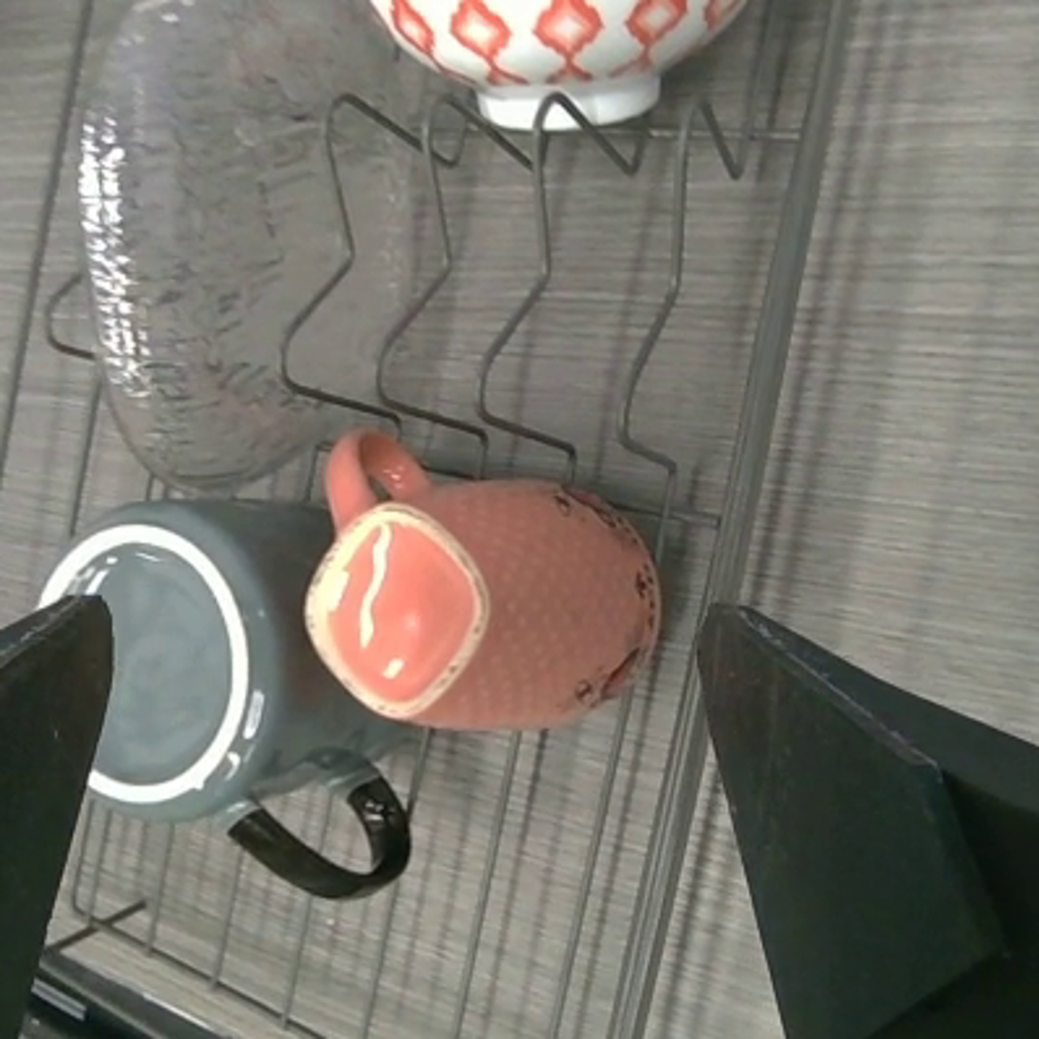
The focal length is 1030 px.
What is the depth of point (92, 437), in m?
0.421
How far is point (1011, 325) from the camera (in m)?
0.268
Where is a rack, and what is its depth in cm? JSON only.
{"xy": [390, 998], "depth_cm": 34.2}
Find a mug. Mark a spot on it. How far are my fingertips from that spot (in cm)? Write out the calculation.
Where the fingertips would meet: pixel (399, 623), depth ≈ 14.9 cm
Mug: pixel (494, 604), depth ≈ 21.5 cm
Ahead = object depth − fingertip depth = 21.5 − 14.9 = 6.6 cm
Right of the fingertips ≈ 1.9 cm
Down from the fingertips ≈ 0.4 cm
Total distance = √(ahead² + right² + down²) = √(6.6² + 1.9² + 0.4²) = 6.9 cm
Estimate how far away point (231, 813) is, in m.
0.257
